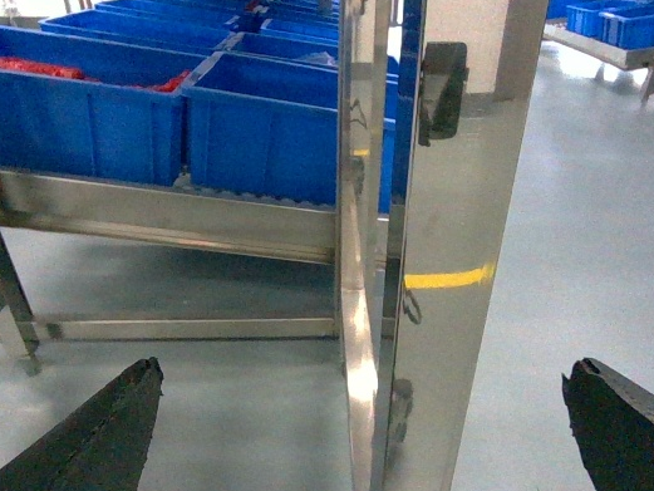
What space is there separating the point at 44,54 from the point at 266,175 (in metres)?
0.60

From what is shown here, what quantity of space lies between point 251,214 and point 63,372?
451 mm

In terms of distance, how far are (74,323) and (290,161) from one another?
19.58 inches

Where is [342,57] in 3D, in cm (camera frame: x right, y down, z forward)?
(1.9, -24.6, 66.2)

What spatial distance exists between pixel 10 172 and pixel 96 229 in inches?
6.26

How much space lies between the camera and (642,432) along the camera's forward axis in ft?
0.26

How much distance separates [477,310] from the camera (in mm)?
221

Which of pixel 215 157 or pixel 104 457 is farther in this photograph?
pixel 215 157

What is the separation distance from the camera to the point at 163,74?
1.09 m

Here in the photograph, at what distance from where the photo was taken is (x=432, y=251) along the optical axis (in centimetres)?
20.6

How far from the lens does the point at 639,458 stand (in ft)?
0.26

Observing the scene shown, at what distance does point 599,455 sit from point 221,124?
811 mm

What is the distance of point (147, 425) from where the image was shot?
0.10 metres

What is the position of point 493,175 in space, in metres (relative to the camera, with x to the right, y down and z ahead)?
(0.062, -0.026, 0.188)

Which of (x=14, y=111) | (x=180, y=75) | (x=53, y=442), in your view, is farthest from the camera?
(x=180, y=75)

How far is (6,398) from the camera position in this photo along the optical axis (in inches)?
32.99

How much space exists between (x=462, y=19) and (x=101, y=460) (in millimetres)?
155

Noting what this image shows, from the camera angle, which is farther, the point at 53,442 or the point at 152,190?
the point at 152,190

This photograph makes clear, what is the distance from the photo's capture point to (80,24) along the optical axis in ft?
4.41

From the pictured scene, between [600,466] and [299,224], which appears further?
[299,224]

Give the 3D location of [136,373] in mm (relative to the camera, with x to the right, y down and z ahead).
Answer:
(-36, 24, 93)

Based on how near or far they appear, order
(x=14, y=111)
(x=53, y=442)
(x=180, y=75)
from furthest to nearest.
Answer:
(x=180, y=75), (x=14, y=111), (x=53, y=442)

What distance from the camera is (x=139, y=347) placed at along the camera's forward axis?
3.134 ft
